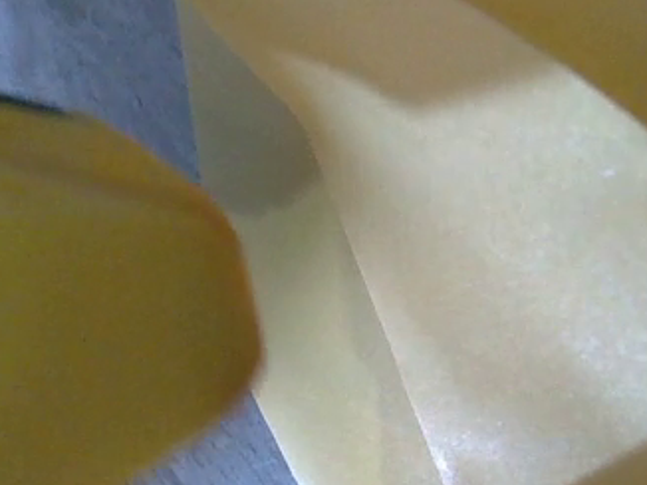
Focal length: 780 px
For the spot at (30, 124) versus the spot at (106, 340), closer to the camera is the spot at (106, 340).
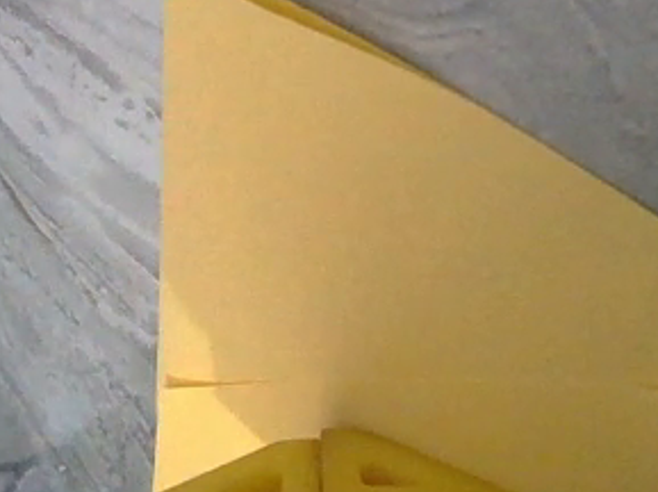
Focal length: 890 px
For the spot at (303, 486) versus the spot at (237, 356), closer to the camera is the spot at (303, 486).
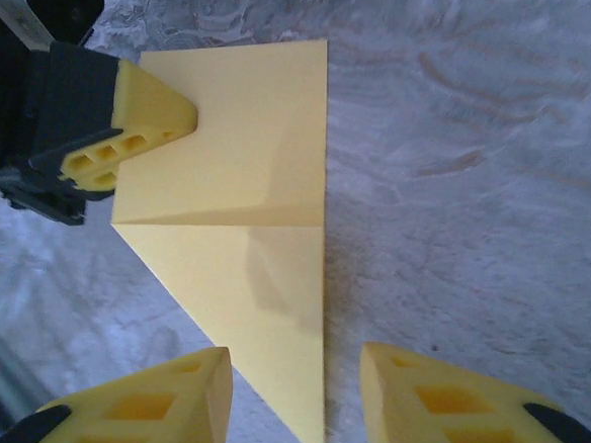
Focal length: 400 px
For the spot at (294, 62) versus the spot at (556, 294), closer to the camera is the spot at (556, 294).
